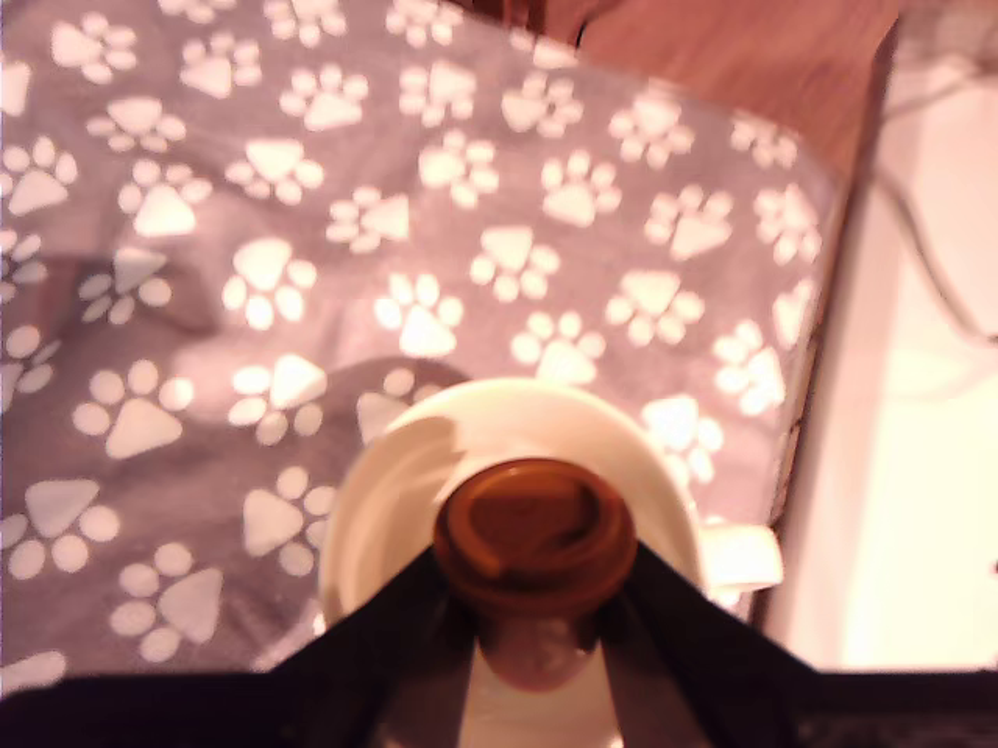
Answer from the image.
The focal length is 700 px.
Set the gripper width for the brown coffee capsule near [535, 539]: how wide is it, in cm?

2.7 cm.

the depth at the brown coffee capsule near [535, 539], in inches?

4.0 in.

